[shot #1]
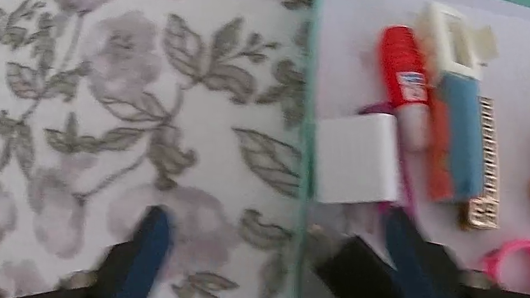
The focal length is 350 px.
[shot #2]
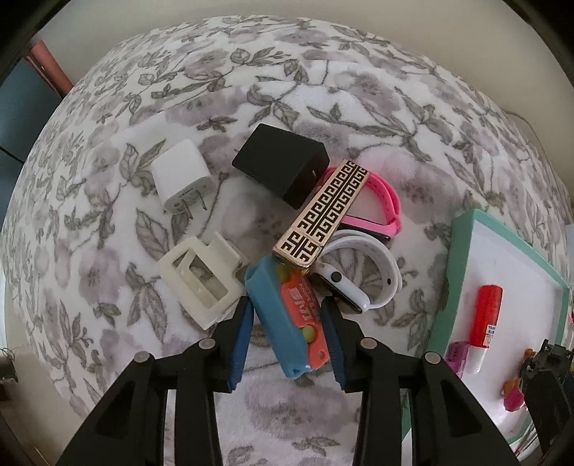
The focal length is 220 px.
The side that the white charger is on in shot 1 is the right.
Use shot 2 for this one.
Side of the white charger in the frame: left.
